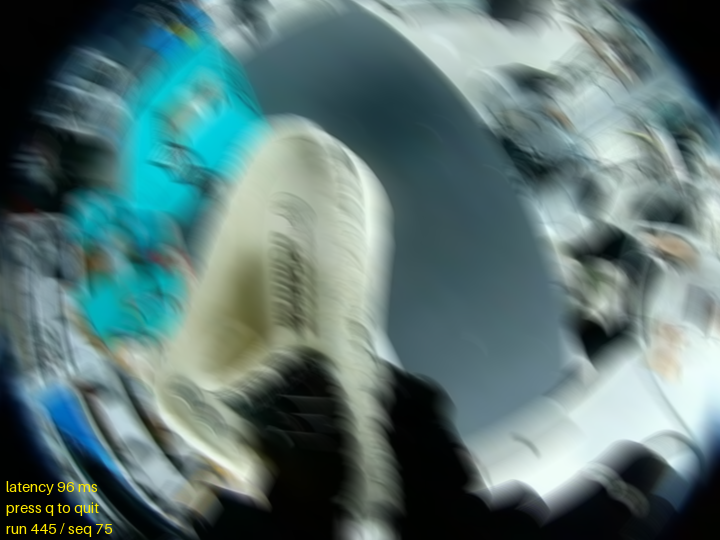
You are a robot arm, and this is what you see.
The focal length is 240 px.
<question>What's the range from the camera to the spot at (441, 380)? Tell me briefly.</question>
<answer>Somewhere near 389 mm.</answer>
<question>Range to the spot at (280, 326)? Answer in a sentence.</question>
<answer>Its depth is about 116 mm.</answer>
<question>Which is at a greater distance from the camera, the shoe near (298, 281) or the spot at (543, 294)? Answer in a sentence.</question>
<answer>That would be the spot at (543, 294).</answer>
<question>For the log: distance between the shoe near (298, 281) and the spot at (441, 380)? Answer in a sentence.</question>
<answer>I'd say 373 mm.</answer>
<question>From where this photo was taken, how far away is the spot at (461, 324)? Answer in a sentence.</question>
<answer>That's 377 mm.</answer>
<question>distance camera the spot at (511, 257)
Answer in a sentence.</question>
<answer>Its depth is about 357 mm.</answer>
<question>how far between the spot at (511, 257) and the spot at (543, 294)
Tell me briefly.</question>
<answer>Close to 106 mm.</answer>
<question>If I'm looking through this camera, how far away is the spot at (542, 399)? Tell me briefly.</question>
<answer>375 mm, roughly.</answer>
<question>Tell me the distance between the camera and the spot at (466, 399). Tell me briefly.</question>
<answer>389 mm from the camera.</answer>
